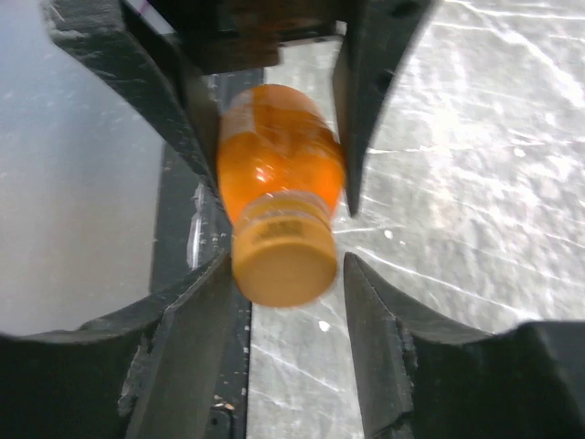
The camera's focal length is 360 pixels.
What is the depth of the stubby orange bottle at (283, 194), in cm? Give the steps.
Physical span ≈ 5.3 cm
Edge pixels: (223, 201), (342, 188)
Apparent span = √((342 − 223)² + (201 − 188)²) = 120 px
Depth = focal length × physical span / apparent span = 360 × 5.3 / 120 = 15.9 cm
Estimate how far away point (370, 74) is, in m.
0.124
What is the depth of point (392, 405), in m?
0.067
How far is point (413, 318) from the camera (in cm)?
8.1
